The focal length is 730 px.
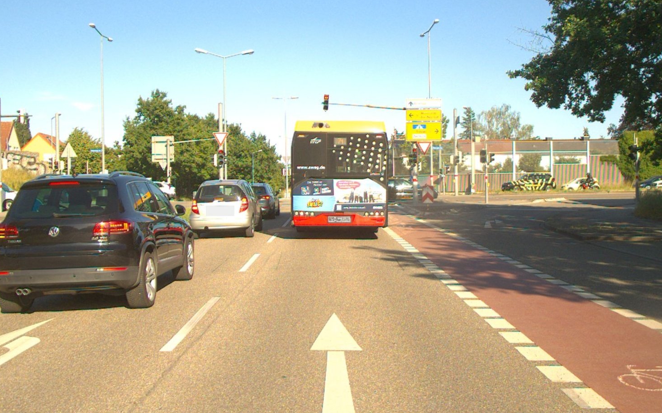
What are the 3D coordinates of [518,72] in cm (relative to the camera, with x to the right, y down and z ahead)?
(624, -423, 2404)

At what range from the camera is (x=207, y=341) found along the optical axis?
284 inches

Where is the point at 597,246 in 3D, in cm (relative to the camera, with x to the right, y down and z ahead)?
(656, 95, 1789)

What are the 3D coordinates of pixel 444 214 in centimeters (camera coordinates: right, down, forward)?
(511, 34, 3282)

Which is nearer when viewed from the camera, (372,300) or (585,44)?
(372,300)

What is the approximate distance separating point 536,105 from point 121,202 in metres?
19.0

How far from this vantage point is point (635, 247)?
56.1 feet

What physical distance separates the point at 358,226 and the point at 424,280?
805 centimetres

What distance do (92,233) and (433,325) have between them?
13.0 ft

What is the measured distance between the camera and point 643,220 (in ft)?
78.4

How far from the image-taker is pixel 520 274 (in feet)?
40.6

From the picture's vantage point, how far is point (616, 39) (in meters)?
20.0

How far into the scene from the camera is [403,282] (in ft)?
37.5

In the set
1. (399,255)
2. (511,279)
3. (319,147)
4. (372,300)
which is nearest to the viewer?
(372,300)

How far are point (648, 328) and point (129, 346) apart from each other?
546 centimetres

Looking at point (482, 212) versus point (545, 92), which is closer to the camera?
point (545, 92)

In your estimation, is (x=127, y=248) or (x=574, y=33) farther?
(x=574, y=33)

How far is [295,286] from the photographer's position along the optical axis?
35.9 feet

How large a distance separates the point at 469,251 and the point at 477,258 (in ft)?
4.68

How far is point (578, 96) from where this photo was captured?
2406cm

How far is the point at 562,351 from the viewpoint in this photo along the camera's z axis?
6803 mm

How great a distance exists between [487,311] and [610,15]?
15.7 m

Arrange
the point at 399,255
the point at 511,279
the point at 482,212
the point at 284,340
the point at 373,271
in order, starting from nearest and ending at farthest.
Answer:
the point at 284,340, the point at 511,279, the point at 373,271, the point at 399,255, the point at 482,212
